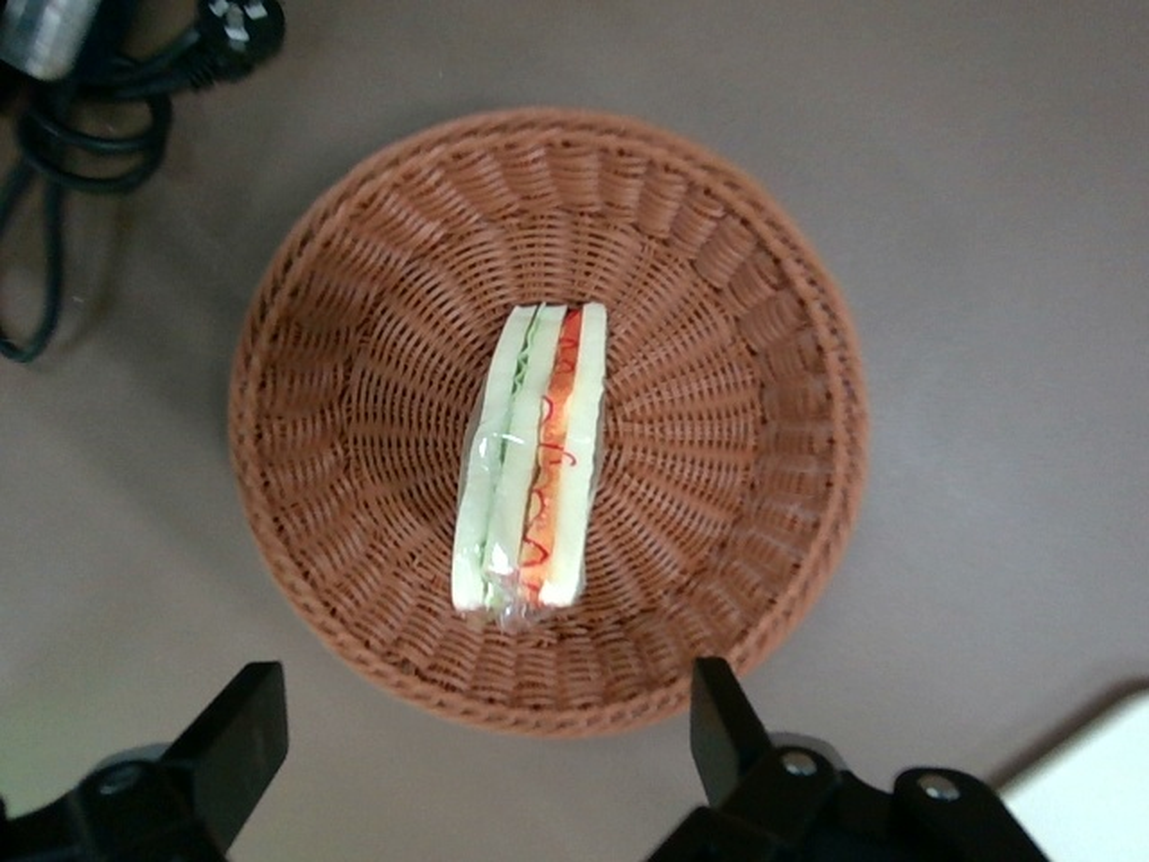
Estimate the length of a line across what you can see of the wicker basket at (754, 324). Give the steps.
Physical size ≈ 29.1 cm
Edges: (279, 581), (816, 259)
Apparent size = √((816 − 279)² + (581 − 259)²) = 626 px
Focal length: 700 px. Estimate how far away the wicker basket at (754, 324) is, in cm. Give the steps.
Distance from the camera = focal length × physical size / apparent size = 700 × 29.1 / 626 = 32.5 cm
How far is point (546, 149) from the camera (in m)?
0.306
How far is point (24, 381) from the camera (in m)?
0.380
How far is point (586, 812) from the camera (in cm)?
41.7
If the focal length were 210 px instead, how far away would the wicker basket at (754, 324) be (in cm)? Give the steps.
Distance from the camera = focal length × physical size / apparent size = 210 × 29.1 / 626 = 9.8 cm
